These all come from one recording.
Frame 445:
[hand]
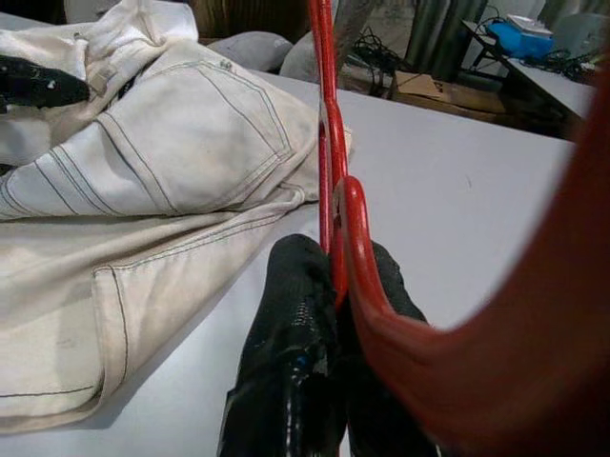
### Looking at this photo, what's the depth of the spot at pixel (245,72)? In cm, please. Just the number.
39.0

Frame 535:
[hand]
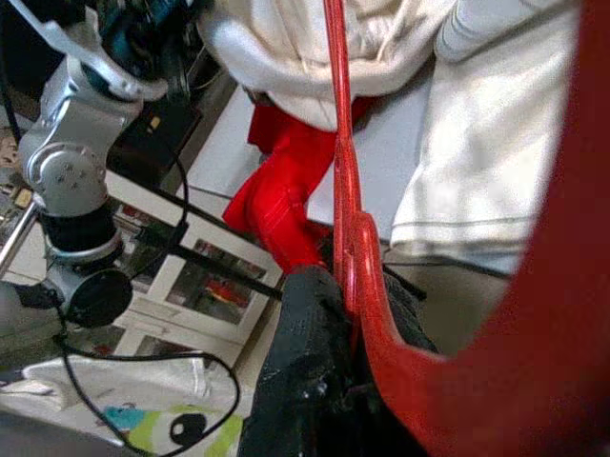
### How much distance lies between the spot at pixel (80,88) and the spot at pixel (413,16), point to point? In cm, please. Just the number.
26.5

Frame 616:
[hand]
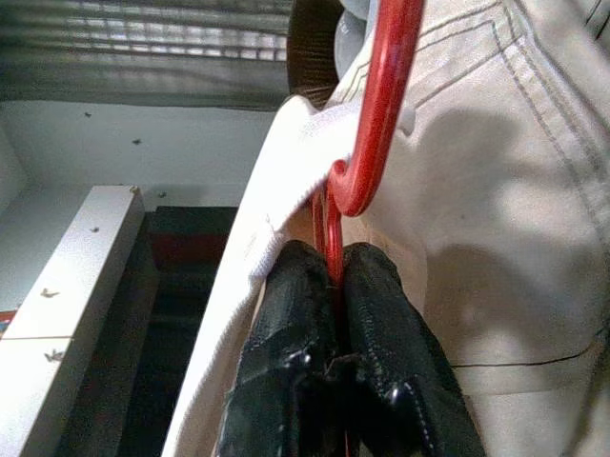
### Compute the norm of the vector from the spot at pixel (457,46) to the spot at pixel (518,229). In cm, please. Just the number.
6.7

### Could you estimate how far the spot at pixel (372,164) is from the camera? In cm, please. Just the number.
6.0

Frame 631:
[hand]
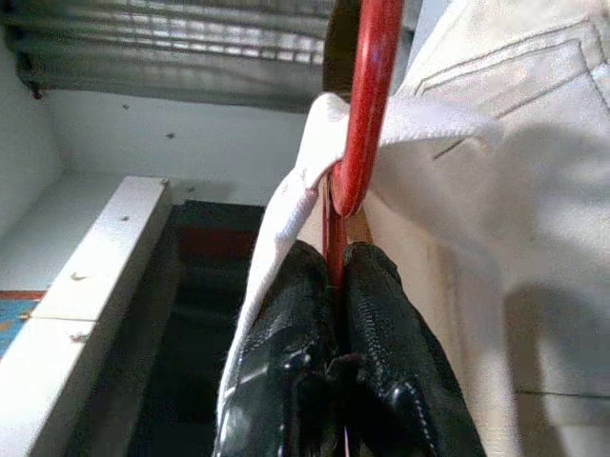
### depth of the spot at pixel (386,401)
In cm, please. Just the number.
5.6

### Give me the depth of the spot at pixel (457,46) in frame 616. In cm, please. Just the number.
13.3

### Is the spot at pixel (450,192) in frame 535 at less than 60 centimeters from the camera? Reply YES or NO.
YES.

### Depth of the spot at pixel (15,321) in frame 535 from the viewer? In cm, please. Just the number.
33.5

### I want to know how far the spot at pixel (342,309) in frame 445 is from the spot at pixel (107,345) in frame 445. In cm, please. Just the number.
18.6

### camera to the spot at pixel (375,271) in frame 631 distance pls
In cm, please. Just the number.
7.6

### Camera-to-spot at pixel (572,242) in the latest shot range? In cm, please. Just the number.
11.1

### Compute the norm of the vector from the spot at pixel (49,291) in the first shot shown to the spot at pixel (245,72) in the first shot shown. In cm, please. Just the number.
26.6

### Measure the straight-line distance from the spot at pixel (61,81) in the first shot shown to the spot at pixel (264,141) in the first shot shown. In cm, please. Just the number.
17.4

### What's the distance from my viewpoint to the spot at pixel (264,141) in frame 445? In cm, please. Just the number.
34.6

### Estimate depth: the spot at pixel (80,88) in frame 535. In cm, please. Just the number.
30.0

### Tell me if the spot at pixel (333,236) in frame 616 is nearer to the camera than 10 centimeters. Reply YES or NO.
YES.

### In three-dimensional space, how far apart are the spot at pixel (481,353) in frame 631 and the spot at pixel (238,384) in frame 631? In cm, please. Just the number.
7.8

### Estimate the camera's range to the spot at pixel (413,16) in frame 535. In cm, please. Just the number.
30.2

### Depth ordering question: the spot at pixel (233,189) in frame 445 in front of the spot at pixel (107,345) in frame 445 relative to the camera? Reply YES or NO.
NO.

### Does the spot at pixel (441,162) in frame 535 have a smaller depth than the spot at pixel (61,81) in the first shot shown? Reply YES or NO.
YES.

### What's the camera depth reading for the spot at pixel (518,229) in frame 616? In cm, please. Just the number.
11.4

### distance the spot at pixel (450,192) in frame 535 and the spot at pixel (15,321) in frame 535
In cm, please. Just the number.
36.7

